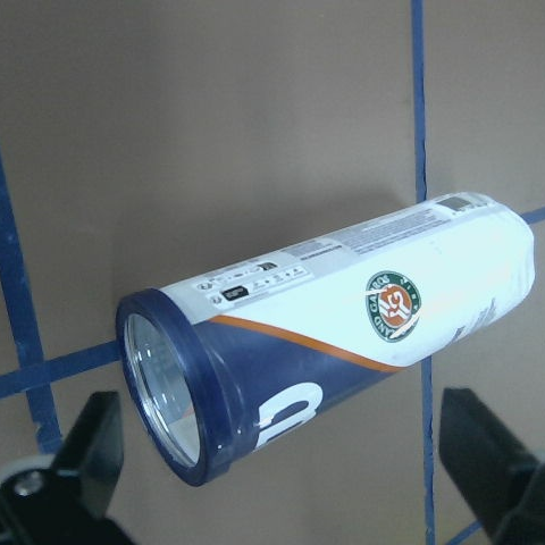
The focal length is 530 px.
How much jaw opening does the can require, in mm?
67 mm
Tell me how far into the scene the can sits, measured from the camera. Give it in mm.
184 mm
